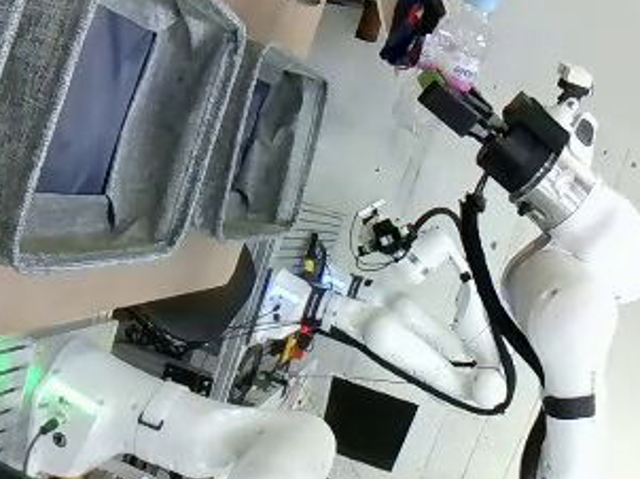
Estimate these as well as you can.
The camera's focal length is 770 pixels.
Operator: Estimate, in the real 3D scene, the distance from pixel x=395, y=289 to pixel x=45, y=68. Measure in m. A rough figure will do. Number only.
Robot: 1.9
Operator: I want to know how far pixel x=437, y=340 is from the camera. Measure in m. A rough figure will do. Number only.
Robot: 2.2
Operator: Farther one, pixel x=45, y=68 or pixel x=261, y=274?
Robot: pixel x=261, y=274
Operator: Is the gap between the camera and pixel x=111, y=32 smaller than 0.3 m? Yes or no?
Robot: no
